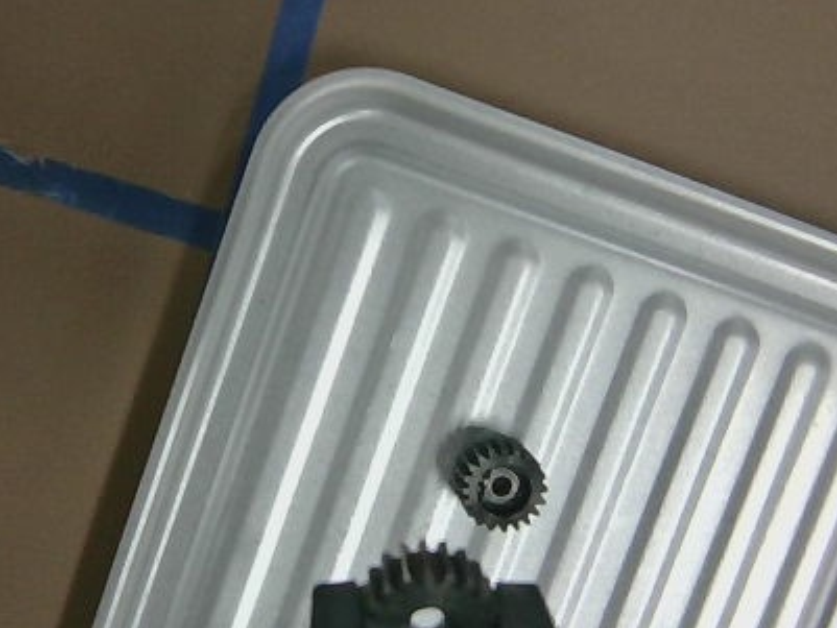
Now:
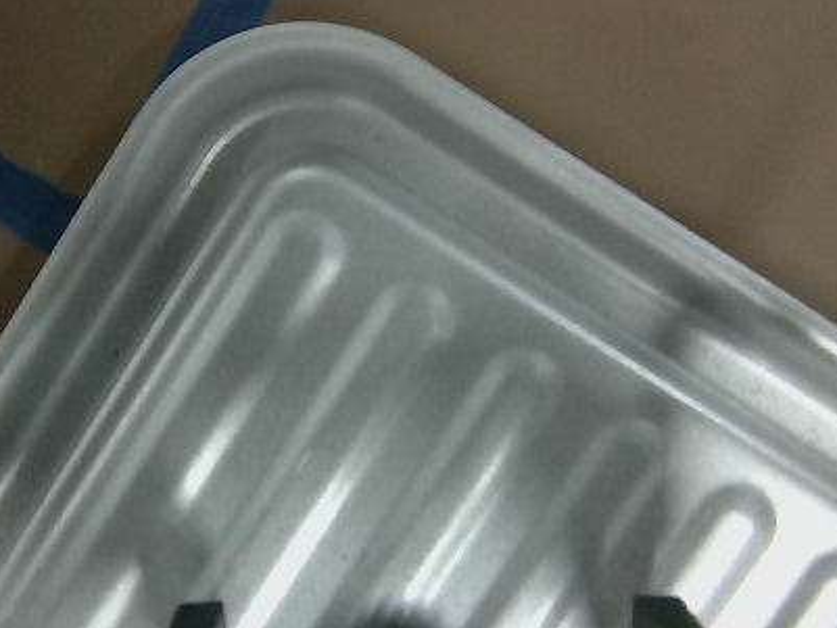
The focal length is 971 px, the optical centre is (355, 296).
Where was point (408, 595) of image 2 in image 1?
[475, 409]
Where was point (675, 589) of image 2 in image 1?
[636, 366]
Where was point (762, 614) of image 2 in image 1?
[692, 368]
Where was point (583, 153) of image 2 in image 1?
[520, 111]
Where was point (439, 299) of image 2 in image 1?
[453, 220]
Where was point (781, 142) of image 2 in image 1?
[639, 77]
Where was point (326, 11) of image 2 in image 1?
[343, 60]
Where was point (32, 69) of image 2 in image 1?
[169, 137]
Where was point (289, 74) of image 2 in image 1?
[335, 105]
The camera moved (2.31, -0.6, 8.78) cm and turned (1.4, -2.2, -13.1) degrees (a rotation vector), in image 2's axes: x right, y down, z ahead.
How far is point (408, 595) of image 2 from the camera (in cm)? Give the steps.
Same point in image 1: (475, 409)
Lens distortion: small
With the camera's turn undone = (475, 409) rotated by (-1.4, 2.2, 13.1) degrees = (481, 462)
Shift in y = 462 - 595 = -133 px
Pixels from centre = 462 - 296 = 166 px
Depth = (focal length * move down - pixels from centre * move ahead) / shift = (971 * (-0.6) - 166 * 8.78) / (-133) = (-582.6 - 1457.48) / (-133) = -2040.08 / (-133) = 15.3 cm
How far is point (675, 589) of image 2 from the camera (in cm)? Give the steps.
Same point in image 1: (636, 366)
Lens distortion: small
With the camera's turn undone = (636, 366) rotated by (-1.4, 2.2, 13.1) degrees = (651, 458)
Shift in y = 458 - 589 = -131 px
Pixels from centre = 458 - 296 = 162 px
Depth = (focal length * move down - pixels from centre * move ahead) / shift = (971 * (-0.6) - 162 * 8.78) / (-131) = (-582.6 - 1422.36) / (-131) = -2004.96 / (-131) = 15.3 cm
